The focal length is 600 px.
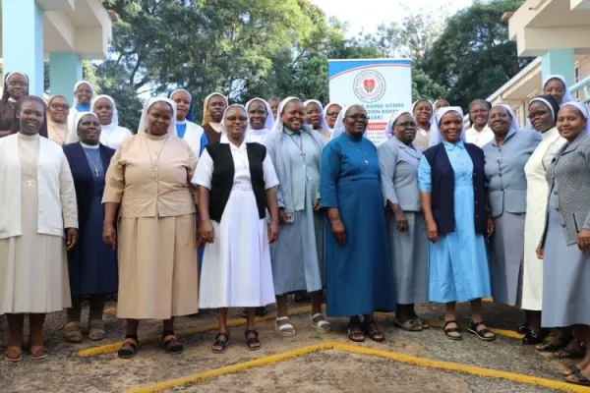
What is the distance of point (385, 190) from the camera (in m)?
5.36

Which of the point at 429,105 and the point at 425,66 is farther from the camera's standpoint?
the point at 425,66

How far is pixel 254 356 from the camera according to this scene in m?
4.73

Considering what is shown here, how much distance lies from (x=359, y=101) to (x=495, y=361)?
4779 mm

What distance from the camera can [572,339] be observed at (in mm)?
4977

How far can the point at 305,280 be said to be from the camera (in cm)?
534

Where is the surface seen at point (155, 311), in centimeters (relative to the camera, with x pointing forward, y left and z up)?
(466, 109, -90)

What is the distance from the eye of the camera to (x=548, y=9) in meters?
10.9

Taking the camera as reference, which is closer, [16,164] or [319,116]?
[16,164]

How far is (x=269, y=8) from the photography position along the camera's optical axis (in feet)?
77.6

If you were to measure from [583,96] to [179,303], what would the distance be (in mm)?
8042

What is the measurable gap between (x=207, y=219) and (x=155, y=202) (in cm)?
43

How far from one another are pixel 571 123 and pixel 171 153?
10.2 feet

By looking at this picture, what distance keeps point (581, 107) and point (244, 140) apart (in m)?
2.71

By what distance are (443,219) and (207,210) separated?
2069 millimetres

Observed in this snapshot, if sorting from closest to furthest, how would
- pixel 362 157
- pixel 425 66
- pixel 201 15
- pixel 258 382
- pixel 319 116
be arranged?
1. pixel 258 382
2. pixel 362 157
3. pixel 319 116
4. pixel 201 15
5. pixel 425 66

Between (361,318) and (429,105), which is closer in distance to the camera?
(361,318)

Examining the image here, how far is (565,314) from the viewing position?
434 centimetres

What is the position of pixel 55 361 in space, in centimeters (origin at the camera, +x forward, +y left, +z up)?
(468, 188, -129)

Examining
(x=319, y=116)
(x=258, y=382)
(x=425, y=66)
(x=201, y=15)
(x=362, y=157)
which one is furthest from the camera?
(x=425, y=66)

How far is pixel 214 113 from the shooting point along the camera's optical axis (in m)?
6.51

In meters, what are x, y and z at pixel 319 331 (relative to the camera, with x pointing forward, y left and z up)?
(5.43, -0.22, -1.23)

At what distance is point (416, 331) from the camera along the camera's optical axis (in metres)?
5.47
